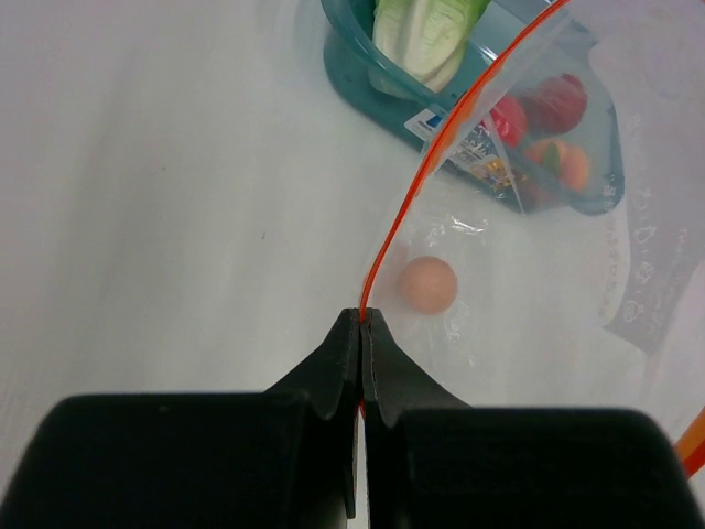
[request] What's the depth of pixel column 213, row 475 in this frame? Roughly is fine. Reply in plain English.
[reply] The depth is 3 cm.
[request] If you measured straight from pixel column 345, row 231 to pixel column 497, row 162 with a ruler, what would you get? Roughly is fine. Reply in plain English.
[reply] Somewhere around 17 cm.
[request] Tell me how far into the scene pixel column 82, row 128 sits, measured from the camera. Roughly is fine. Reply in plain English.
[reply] Pixel column 82, row 128 sits about 29 cm away.
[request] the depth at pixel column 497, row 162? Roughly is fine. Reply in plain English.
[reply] It's roughly 42 cm from the lens.
